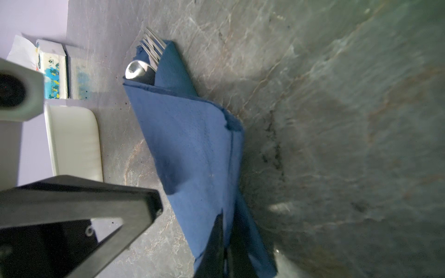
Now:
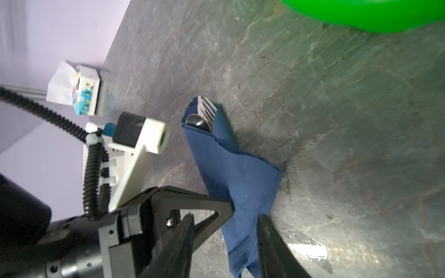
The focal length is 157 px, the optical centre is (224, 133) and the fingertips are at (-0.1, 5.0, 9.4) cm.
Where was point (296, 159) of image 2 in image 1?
[291, 104]
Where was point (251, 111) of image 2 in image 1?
[214, 35]
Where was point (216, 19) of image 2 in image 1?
out of view
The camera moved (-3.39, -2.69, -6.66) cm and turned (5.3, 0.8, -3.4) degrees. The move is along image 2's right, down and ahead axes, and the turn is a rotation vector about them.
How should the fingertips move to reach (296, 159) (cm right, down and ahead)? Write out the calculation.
Same point in image 1: (291, 104)
Lens distortion: small
Corrected for the turn = (291, 104) rotated by (-5.3, -0.8, 3.4) degrees = (289, 123)
Shift in y = 123 − 159 = -36 px
Pixels from centre = 123 − 133 = -10 px
Depth = (focal length × move down − pixels from centre × move ahead) / shift = (157 × (-2.69) − (-10) × (-6.66)) / (-36) = (-422.33 − 66.6) / (-36) = -488.93 / (-36) = 13.6 cm
Right of the camera ≈ 6.2 cm
Down from the camera ≈ 2.1 cm
Offset = (right, down, depth) − fingertips = (6.2, 2.1, 13.6) − (-0.1, 5.0, 9.4) = (6.3, -2.9, 4.2) cm
Between the fingers? no
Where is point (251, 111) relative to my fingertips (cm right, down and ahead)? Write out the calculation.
Same point in image 1: (214, 35)
Lens distortion: small
Corrected for the turn = (214, 35) rotated by (-5.3, -0.8, 3.4) degrees = (217, 54)
Shift in y = 54 − 111 = -57 px
Pixels from centre = 54 − 133 = -79 px
Depth = (focal length × move down − pixels from centre × move ahead) / shift = (157 × (-2.69) − (-79) × (-6.66)) / (-57) = (-422.33 − 526.14) / (-57) = -948.47 / (-57) = 16.6 cm
Right of the camera = (x − centre x) × depth / focal length = (251 − 224) × 16.6 / 157 = 2.9 cm
Down from the camera = (y − centre y) × depth / focal length = (111 − 133) × 16.6 / 157 = -2.3 cm
Offset = (right, down, depth) − fingertips = (2.9, -2.3, 16.6) − (-0.1, 5.0, 9.4) = (3.0, -7.3, 7.2) cm
Between the fingers? no
